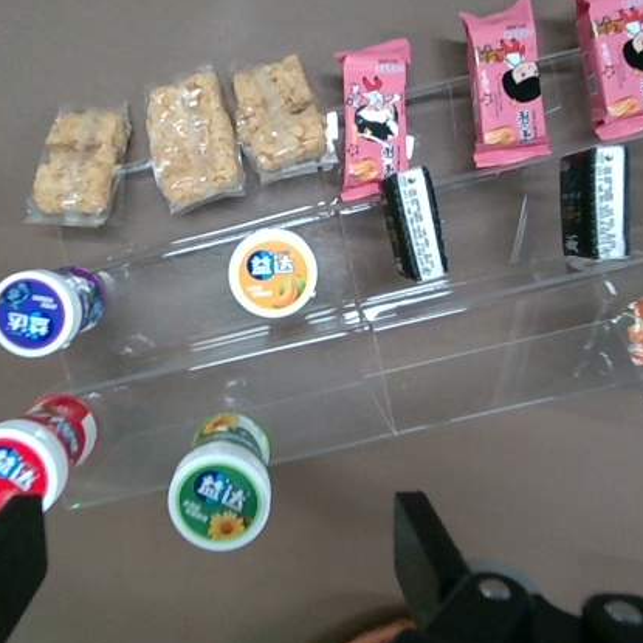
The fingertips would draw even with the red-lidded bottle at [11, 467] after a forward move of 0.155 m.
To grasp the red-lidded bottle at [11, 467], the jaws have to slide left.
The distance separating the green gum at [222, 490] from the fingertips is 0.167 m.
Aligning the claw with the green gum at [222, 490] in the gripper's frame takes 0.012 m left and 0.070 m down.
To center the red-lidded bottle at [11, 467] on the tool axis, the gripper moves 0.125 m left and 0.060 m down.
